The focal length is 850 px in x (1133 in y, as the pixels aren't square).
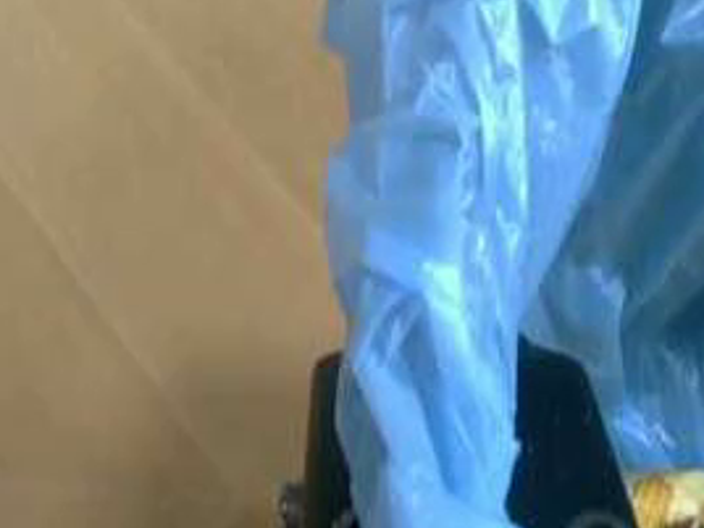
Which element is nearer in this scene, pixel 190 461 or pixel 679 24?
pixel 679 24

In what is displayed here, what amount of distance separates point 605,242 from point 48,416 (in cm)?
39.7

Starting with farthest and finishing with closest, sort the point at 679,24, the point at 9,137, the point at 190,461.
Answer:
the point at 9,137, the point at 190,461, the point at 679,24

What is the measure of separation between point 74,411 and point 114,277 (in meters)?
0.078

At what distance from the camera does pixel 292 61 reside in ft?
2.231

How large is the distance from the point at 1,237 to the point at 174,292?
0.397 feet

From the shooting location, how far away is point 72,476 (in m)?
0.503

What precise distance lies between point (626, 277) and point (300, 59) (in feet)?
1.584

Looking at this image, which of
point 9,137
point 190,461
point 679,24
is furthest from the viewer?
point 9,137

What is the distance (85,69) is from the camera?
2.141 feet

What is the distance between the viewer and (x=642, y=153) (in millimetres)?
209

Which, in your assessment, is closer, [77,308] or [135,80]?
[77,308]

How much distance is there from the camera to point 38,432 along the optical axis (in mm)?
514

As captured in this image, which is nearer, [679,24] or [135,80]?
[679,24]

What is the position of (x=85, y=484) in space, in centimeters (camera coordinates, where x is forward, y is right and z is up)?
(50.1, -15.9, -9.9)

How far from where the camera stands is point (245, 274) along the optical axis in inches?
22.94

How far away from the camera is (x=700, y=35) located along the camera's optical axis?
7.60 inches

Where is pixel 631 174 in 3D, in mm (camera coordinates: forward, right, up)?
(213, 69, 16)

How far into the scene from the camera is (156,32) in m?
0.678

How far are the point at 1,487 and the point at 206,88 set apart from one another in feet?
0.896

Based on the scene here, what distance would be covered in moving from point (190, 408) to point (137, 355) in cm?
4.5

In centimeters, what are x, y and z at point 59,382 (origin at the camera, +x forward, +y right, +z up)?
(53.0, -18.3, -5.6)

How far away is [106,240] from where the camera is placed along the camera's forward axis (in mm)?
583
